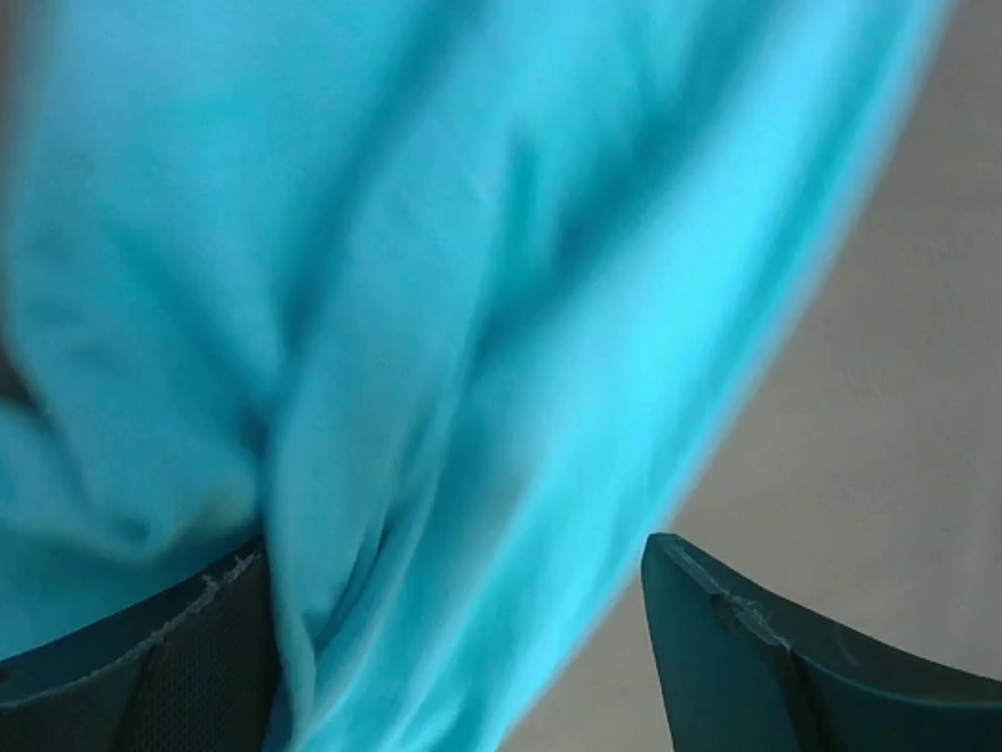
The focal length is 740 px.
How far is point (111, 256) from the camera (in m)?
0.118
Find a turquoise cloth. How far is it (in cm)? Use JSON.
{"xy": [414, 286], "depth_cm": 14.6}
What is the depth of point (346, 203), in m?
0.138
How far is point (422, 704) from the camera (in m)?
0.171
